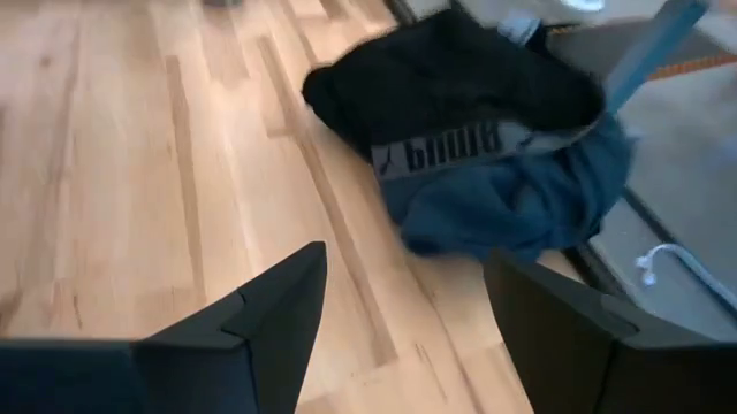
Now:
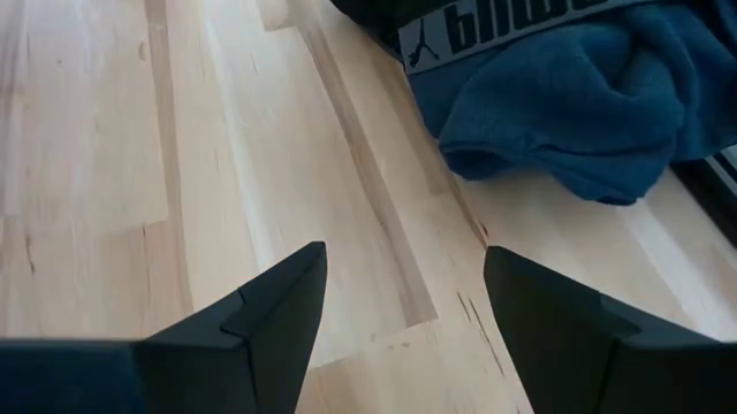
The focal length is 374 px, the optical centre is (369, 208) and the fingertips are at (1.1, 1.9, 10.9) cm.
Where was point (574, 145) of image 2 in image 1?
[486, 241]
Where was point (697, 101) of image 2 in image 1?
[558, 216]
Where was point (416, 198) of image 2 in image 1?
[383, 271]
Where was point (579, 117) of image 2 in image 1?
[488, 224]
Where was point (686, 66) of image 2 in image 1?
[550, 195]
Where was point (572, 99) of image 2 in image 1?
[484, 212]
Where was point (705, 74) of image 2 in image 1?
[562, 199]
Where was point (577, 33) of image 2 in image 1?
[486, 170]
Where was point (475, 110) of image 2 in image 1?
[424, 212]
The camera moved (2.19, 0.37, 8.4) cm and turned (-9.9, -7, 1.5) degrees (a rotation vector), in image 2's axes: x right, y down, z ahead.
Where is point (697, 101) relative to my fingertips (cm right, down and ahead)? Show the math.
In image 1: (558, 216)
Lens distortion: small
Without the rotation = (558, 216) rotated by (9.9, 7, -1.5) degrees = (622, 143)
Parallax in x = 622 - 697 = -75 px
Pixels from centre = 622 - 369 = 253 px
Depth = (focal length * move right - pixels from centre * move ahead) / parallax = (374 * 2.19 - 253 * 8.4) / (-75) = (819.06 - 2125.2) / (-75) = -1306.14 / (-75) = 17.4 cm
Right of the camera: about 15.4 cm
Down from the camera: about -5.1 cm
Offset = (right, down, depth) - fingertips = (15.4, -5.1, 17.4) - (1.1, 1.9, 10.9) = (14.3, -7.0, 6.5) cm
Between the fingers? no
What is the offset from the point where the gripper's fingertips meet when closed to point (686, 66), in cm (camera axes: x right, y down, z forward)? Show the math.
In image 1: (550, 195)
Lens distortion: small
Without the rotation = (550, 195) rotated by (9.9, 7, -1.5) degrees = (614, 120)
Parallax in x = 614 - 686 = -72 px
Pixels from centre = 614 - 369 = 245 px
Depth = (focal length * move right - pixels from centre * move ahead) / parallax = (374 * 2.19 - 245 * 8.4) / (-72) = (819.06 - 2058) / (-72) = -1238.94 / (-72) = 17.2 cm
Right of the camera: about 14.8 cm
Down from the camera: about -6.7 cm
Offset = (right, down, depth) - fingertips = (14.8, -6.7, 17.2) - (1.1, 1.9, 10.9) = (13.7, -8.6, 6.3) cm
Between the fingers? no
